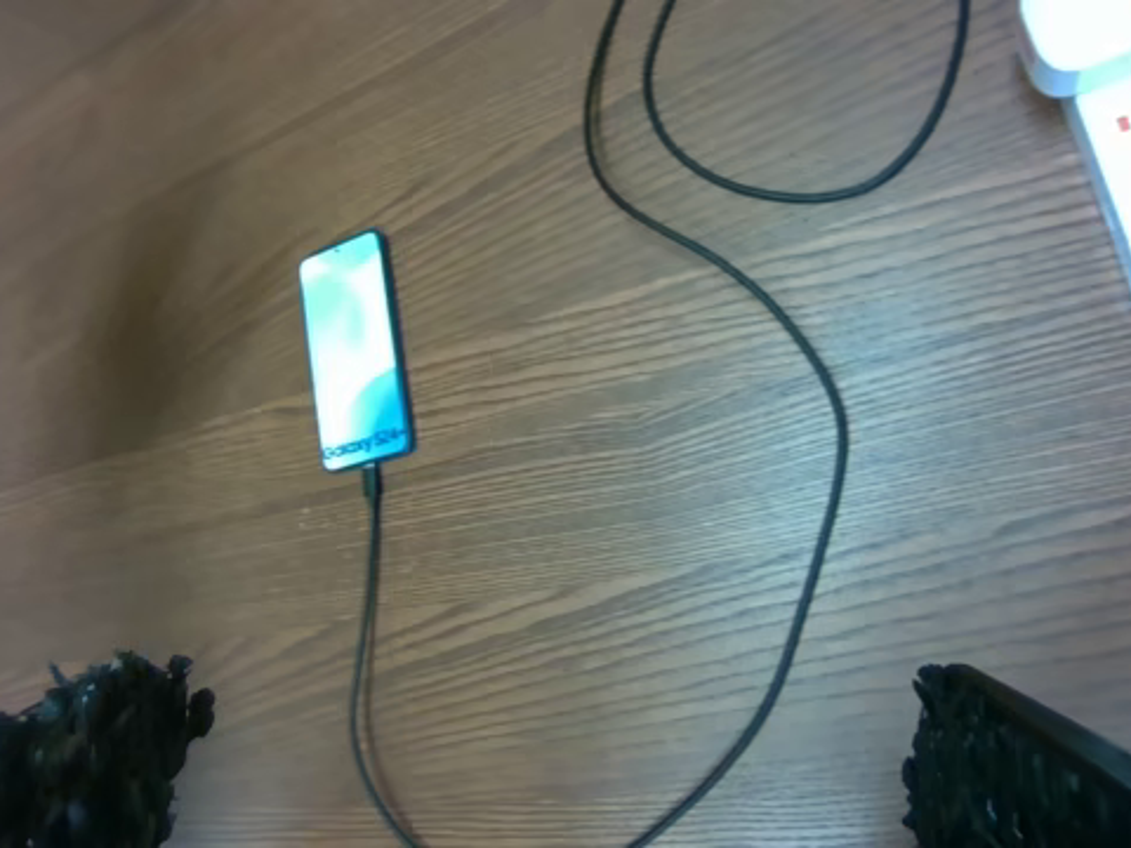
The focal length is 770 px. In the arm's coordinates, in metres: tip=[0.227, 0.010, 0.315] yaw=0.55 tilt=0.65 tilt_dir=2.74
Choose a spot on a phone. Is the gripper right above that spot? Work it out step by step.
Phone: at (361, 396)
Where the gripper would land: (819, 542)
Error right in the picture ≈ -0.291 m
Error up in the picture ≈ 0.087 m
Picture right, in the arm's axes = (cos(yaw), sin(yaw)) = (cos(0.55), sin(0.55)) = (0.853, 0.523)
Picture up, in the arm's axes = (-sin(yaw), cos(yaw)) = (-0.523, 0.853)
Move = error right × picture right + error up × picture up = -0.291 × (0.853, 0.523) + 0.087 × (-0.523, 0.853) = (-0.294, -0.078) m
New position = tip + move = (0.227, 0.010) + (-0.294, -0.078) = (-0.067, -0.068) m
Length of the move = √((-0.294)² + (-0.078)²) = 0.304 m
Lined up (within 0.02 m)? 0.304 ≥ 0.02, so no
